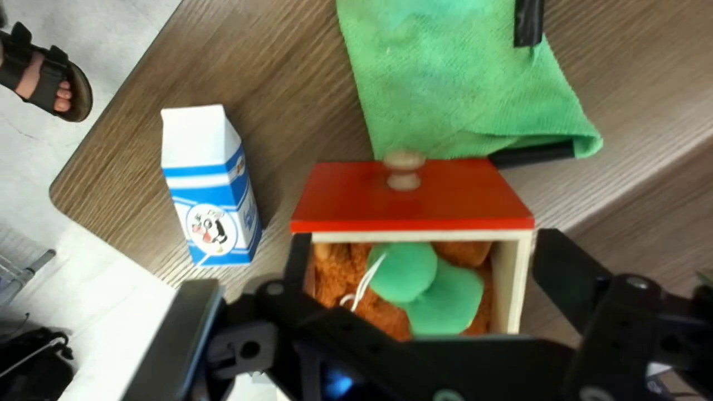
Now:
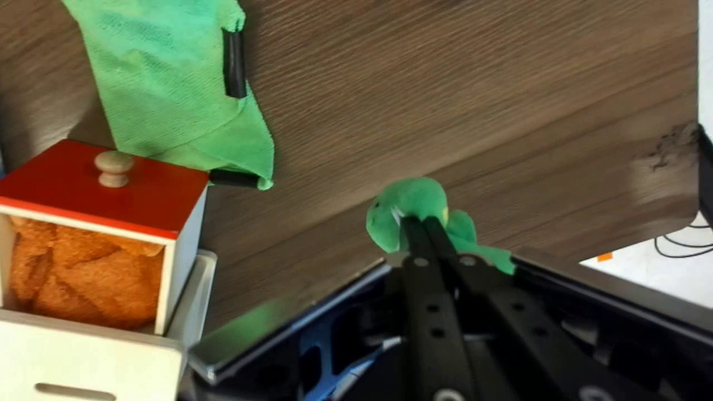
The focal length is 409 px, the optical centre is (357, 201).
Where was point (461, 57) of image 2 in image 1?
out of view
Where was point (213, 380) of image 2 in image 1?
on the gripper
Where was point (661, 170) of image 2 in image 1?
out of view
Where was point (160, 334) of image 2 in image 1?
hidden
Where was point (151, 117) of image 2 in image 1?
[419, 107]
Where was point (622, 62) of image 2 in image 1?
out of view
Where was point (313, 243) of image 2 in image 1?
[620, 229]
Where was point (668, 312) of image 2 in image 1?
on the gripper
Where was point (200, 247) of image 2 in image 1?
hidden
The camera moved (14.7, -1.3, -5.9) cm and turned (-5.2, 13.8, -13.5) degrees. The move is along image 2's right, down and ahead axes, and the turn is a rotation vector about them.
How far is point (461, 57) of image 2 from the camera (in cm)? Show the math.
Match in image 1: out of view, so can't triangulate
Depth: about 29.0 cm
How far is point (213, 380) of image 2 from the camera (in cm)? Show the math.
Match in image 1: it moves with the camera, so can't triangulate
Depth: about 7.9 cm
